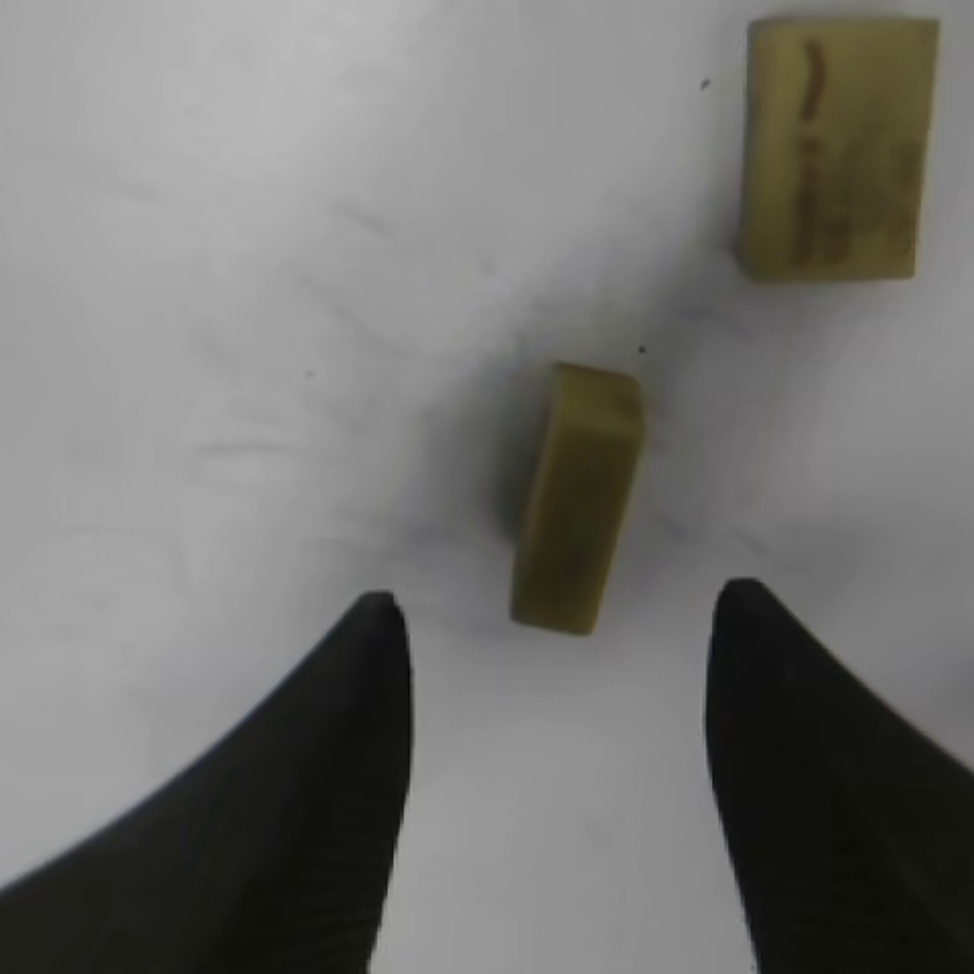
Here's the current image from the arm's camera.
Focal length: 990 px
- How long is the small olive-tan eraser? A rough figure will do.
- Around 0.04 m long.
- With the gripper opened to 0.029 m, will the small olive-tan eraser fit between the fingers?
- yes
